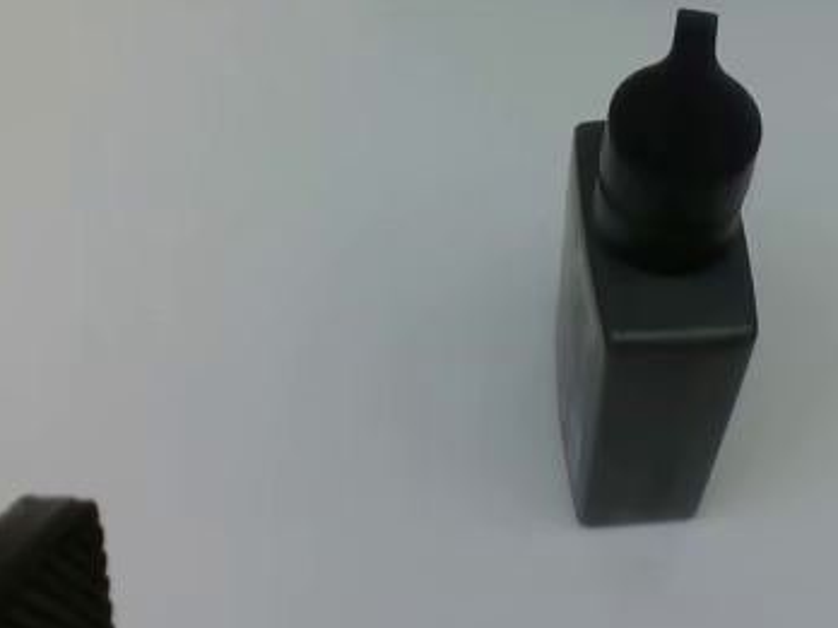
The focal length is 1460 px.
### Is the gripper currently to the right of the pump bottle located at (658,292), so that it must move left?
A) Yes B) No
B)

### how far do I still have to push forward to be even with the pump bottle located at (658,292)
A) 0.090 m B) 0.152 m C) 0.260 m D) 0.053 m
B)

